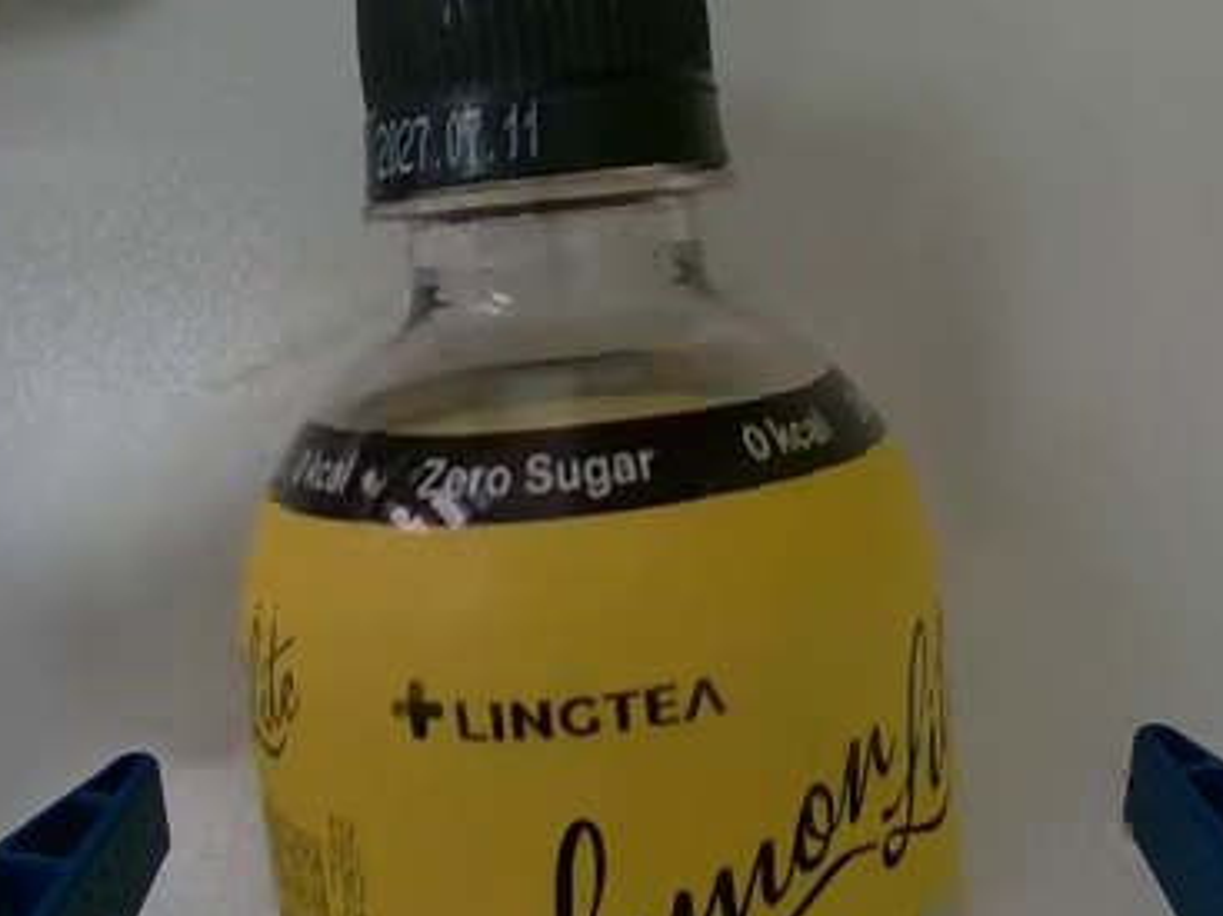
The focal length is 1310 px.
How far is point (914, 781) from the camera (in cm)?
10.5
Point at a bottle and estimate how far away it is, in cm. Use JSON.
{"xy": [601, 704], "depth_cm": 9.1}
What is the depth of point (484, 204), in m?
0.103
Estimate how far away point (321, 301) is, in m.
0.148
